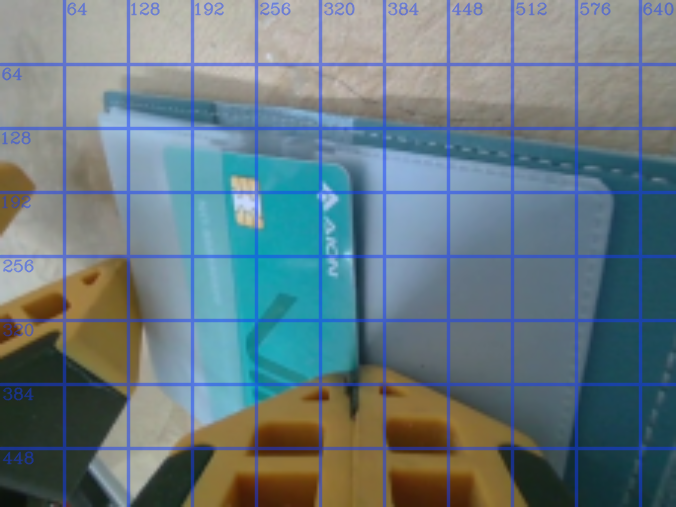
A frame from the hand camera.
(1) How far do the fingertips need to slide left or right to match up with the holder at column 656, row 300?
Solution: Right by 4.0 cm
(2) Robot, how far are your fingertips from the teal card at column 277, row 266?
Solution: 3.1 cm
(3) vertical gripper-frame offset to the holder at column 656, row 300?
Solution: Up by 3.7 cm
